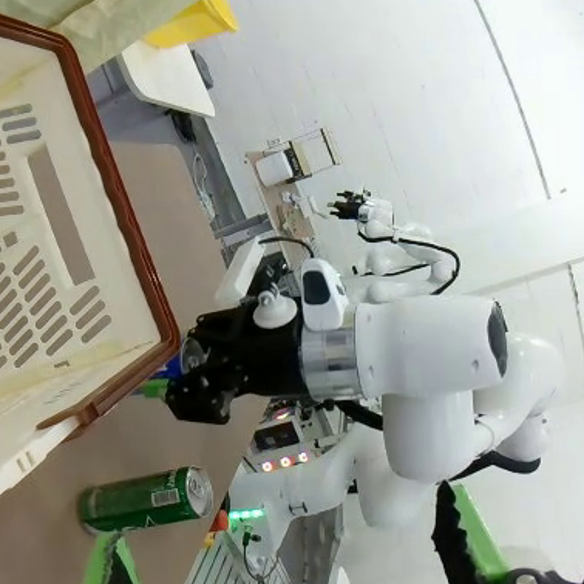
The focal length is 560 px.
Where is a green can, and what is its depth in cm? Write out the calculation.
Position in the image: (172, 496)
Opposite edges: (140, 479), (150, 526)
Span in pixels = √((150 - 140)² + (526 - 479)²) = 48 px
True span ≈ 4.7 cm
Distance = focal length · true span / span in pixels = 560 · 4.7 / 48 = 54.8 cm
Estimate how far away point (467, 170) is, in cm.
382.9
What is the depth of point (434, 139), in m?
3.814
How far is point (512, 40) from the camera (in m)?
3.286
